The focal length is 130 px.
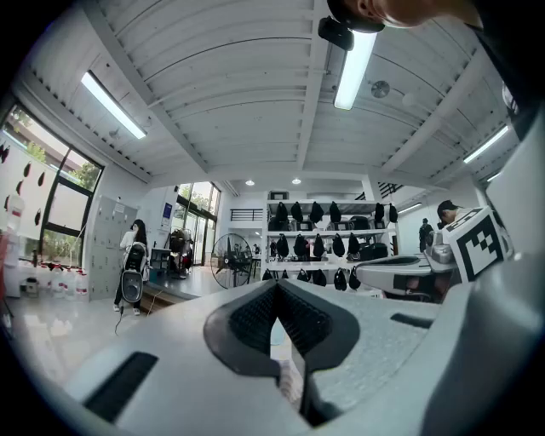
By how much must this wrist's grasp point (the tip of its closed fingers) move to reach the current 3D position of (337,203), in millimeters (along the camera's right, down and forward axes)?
(851, -222, 1508)

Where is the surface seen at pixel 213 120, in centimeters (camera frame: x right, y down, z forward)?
(-86.6, -137.1, 149.9)

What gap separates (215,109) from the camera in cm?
132.9

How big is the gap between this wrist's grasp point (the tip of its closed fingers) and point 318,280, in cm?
151.9

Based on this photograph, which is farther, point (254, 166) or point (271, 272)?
point (254, 166)

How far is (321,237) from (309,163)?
1.499 meters

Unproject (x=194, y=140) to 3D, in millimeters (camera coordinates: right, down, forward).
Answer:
(-1349, -1294, 1807)

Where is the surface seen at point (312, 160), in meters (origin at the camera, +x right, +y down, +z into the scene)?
(0.757, -1.089, 2.365)

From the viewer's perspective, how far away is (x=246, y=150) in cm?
215.0

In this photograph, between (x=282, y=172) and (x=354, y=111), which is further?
(x=282, y=172)

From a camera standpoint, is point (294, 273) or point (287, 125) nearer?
point (294, 273)

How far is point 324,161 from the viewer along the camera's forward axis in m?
2.363

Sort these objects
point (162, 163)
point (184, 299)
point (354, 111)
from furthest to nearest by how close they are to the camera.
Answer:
point (162, 163)
point (184, 299)
point (354, 111)

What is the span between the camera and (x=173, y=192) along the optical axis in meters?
3.590

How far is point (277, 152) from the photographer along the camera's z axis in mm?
2218

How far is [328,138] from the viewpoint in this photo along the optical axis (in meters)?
1.814

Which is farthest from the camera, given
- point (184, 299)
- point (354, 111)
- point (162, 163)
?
point (162, 163)

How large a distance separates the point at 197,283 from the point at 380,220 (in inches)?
159.12

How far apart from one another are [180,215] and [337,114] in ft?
17.370

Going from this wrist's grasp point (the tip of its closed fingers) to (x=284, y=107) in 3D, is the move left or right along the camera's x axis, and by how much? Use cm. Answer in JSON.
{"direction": "right", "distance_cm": 13.7}

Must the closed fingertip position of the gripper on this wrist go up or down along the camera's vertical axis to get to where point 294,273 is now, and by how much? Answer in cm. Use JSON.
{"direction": "down", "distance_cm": 65.0}

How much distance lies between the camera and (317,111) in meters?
1.379

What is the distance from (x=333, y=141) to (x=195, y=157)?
2.478 meters

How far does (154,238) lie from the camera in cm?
278.7

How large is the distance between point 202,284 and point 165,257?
62.55 inches

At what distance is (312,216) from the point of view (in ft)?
5.252

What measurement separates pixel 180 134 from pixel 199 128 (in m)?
0.358
